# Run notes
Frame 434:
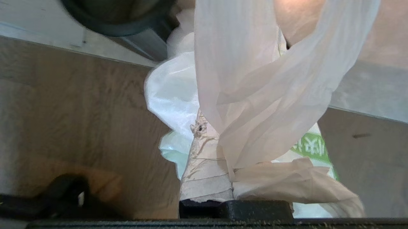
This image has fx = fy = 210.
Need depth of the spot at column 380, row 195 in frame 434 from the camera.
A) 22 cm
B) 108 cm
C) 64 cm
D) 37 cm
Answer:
C
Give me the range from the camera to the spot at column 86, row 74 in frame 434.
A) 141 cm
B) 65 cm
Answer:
B
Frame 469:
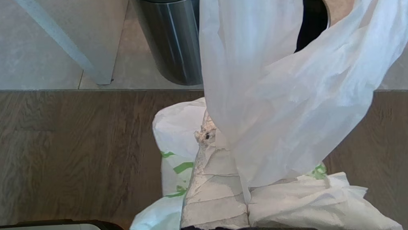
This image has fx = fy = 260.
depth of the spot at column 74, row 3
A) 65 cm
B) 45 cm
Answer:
A
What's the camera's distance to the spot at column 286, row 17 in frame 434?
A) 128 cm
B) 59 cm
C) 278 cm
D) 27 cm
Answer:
B
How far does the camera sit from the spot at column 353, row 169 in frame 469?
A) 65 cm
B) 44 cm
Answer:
A
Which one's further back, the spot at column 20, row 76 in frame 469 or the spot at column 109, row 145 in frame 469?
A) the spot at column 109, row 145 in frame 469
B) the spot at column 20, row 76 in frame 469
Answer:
B
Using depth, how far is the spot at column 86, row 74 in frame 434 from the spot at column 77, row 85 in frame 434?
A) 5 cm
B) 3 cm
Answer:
A
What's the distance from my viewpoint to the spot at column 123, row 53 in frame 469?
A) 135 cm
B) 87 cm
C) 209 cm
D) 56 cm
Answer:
B
